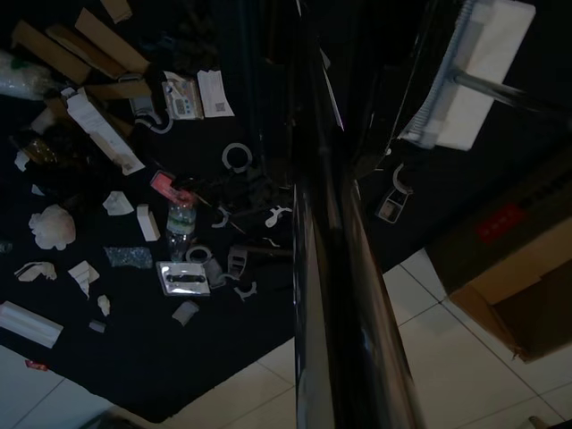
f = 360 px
Prompt: Q: distance between the spot at pixel [176, 98] and the spot at pixel [276, 212]? [cm] Number only.
Response: 30

Prompt: Tell me the distance from the viewpoint to the spot at pixel [403, 62]. [cm] Number only.
Response: 7

Prompt: How far does the camera sit from the spot at pixel [176, 98]? [cm] Number only.
Response: 69

Prompt: If you measured straight from the spot at pixel [403, 62] to the spot at pixel [157, 180] with a ruler, what would you get? [cm] Number only.
Response: 78

Prompt: Estimate depth: the spot at pixel [489, 290]. [cm] Number only.
Response: 89

Prompt: Range to the spot at pixel [157, 180]? [cm] Number only.
Response: 79

Prompt: Where along the depth axis is the spot at pixel [189, 225], counting from the camera? [cm] Number only.
Response: 80

